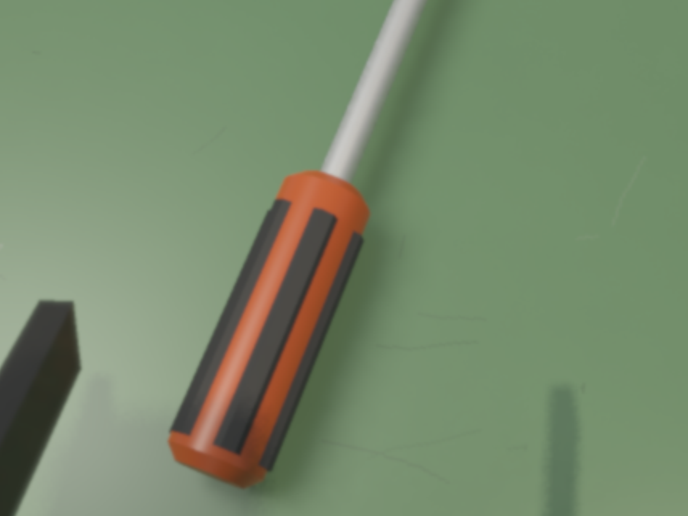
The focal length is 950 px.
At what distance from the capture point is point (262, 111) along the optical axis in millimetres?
244

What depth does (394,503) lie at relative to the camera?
0.205 meters

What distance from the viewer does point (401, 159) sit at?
23.5 centimetres

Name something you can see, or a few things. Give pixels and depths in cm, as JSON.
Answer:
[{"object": "screwdriver", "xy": [296, 270], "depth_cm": 20.2}]

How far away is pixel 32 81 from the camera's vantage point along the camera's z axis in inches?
10.07

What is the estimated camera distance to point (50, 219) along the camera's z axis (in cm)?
24.0

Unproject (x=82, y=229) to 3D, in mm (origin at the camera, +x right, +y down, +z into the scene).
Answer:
(-65, -7, 238)

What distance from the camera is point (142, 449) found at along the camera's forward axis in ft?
0.708

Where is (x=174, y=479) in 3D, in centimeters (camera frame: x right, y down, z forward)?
(-3.7, 4.9, 21.3)

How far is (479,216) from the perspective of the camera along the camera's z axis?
22.7 centimetres

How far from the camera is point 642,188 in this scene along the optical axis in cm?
22.5
